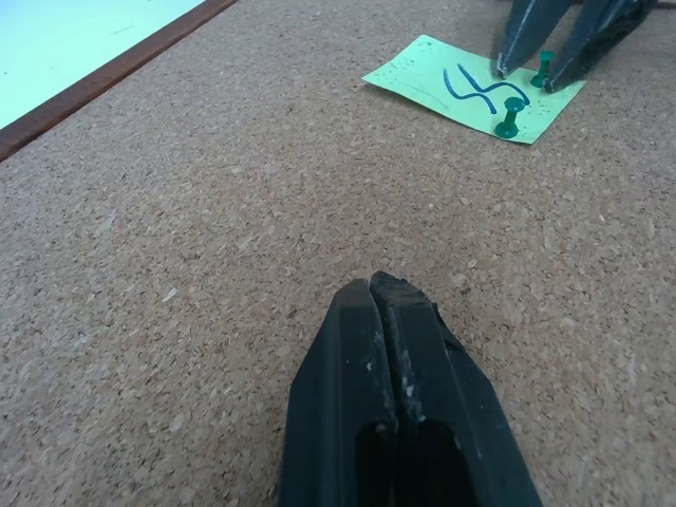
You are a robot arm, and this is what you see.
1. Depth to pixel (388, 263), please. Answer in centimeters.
About 11.3 centimeters.
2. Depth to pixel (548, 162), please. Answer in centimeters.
About 13.4 centimeters.
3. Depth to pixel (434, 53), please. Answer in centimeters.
About 18.6 centimeters.
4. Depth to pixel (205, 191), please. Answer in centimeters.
About 13.8 centimeters.
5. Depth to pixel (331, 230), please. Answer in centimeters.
About 12.2 centimeters.
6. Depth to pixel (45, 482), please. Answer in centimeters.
About 8.4 centimeters.
